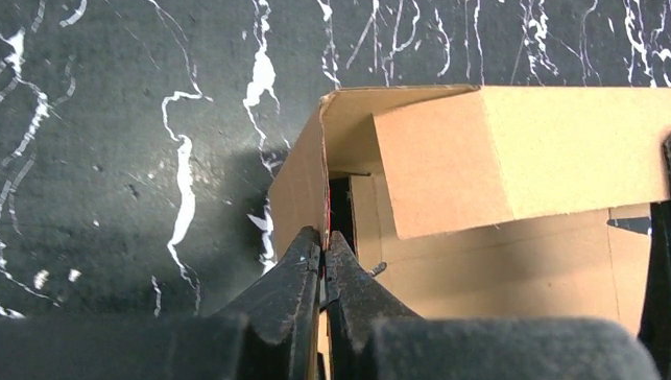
Q: what depth is the spot at pixel x=391, y=67 at
1. 0.171 metres 2. 0.248 metres 3. 0.117 metres 4. 0.361 metres
A: 2. 0.248 metres
Q: Which of these is closer to the viewer: the spot at pixel x=387, y=92 or the spot at pixel x=185, y=73?
1. the spot at pixel x=387, y=92 2. the spot at pixel x=185, y=73
A: 1. the spot at pixel x=387, y=92
Q: Check which of the spot at pixel x=110, y=258 and the spot at pixel x=421, y=158 is farther from the camera.
1. the spot at pixel x=110, y=258 2. the spot at pixel x=421, y=158
A: 1. the spot at pixel x=110, y=258
Q: How far into the scene is the spot at pixel x=642, y=123, counting from the camera?
1. 0.050 metres 2. 0.096 metres 3. 0.181 metres 4. 0.344 metres
A: 3. 0.181 metres
